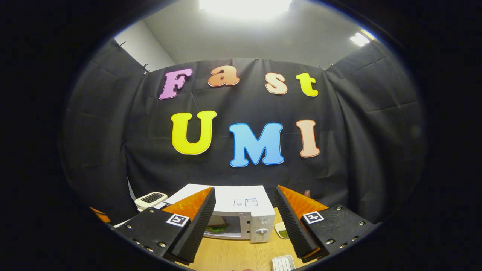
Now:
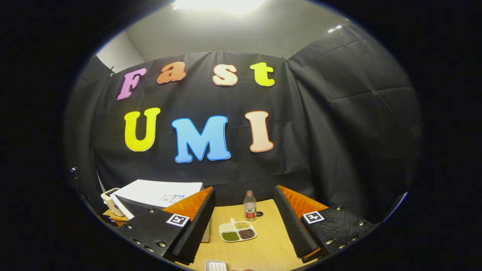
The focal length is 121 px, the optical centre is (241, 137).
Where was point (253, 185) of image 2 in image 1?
[301, 188]
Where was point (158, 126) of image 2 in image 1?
[214, 130]
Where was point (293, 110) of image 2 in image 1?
[334, 120]
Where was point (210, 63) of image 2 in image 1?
[259, 70]
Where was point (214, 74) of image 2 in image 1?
[267, 82]
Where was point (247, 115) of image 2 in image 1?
[298, 123]
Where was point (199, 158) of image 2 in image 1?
[255, 162]
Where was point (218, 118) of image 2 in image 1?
[274, 125]
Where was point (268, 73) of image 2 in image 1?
[311, 83]
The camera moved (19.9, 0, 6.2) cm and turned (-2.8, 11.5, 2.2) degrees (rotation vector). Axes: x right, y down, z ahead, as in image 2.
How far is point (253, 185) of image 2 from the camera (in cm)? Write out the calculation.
Same point in image 1: (301, 188)
Lens distortion: too large to triangulate
Depth ≈ 74.0 cm
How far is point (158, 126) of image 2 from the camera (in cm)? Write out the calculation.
Same point in image 1: (214, 130)
Lens distortion: too large to triangulate
Depth ≈ 62.7 cm
